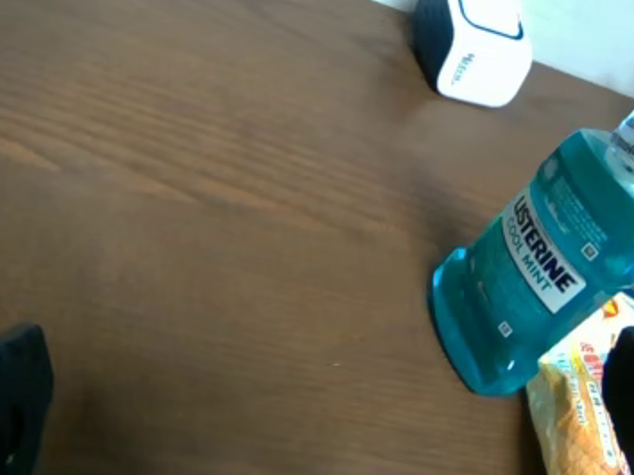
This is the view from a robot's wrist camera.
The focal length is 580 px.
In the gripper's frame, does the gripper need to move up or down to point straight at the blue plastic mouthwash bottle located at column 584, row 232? down
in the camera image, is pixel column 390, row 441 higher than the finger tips no
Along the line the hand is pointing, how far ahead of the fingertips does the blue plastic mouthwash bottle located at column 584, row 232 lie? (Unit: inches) 5.2 in
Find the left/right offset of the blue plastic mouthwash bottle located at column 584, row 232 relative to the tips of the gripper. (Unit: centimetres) right: 10.9 cm
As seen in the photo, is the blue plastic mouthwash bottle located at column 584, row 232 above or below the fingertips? above
